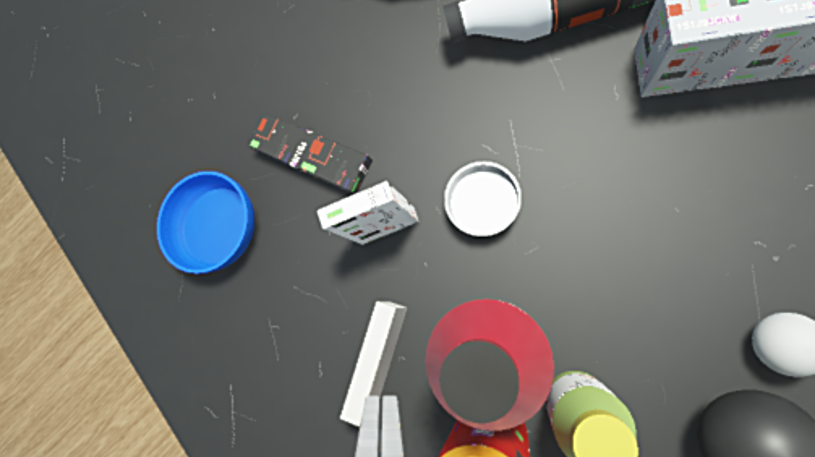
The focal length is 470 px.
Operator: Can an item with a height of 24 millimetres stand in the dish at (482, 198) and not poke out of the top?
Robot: Nope.
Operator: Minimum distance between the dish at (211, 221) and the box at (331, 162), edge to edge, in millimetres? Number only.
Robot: 34
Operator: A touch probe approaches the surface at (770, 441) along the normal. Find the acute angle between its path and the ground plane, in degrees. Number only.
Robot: 66
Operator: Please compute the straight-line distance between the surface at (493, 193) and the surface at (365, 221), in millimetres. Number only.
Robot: 111
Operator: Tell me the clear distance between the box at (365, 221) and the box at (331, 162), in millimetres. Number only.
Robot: 30
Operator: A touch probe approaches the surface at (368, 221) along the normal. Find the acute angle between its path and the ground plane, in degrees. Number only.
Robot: 0
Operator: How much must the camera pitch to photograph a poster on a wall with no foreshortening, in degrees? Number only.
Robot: 74
